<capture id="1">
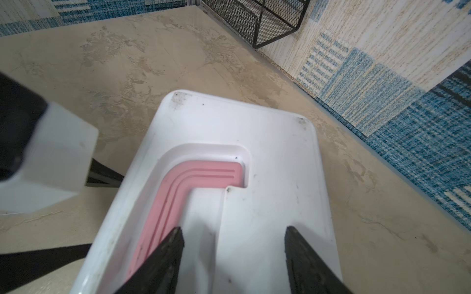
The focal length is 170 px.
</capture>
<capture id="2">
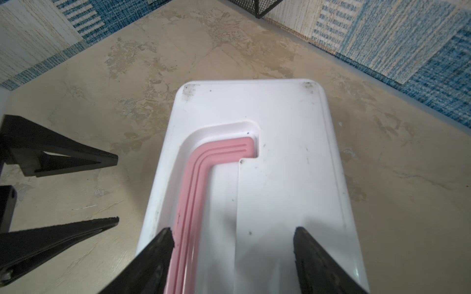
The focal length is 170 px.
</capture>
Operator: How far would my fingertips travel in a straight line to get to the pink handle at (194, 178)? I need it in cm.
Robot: around 5.0 centimetres
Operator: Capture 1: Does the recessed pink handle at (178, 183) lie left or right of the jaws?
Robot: left
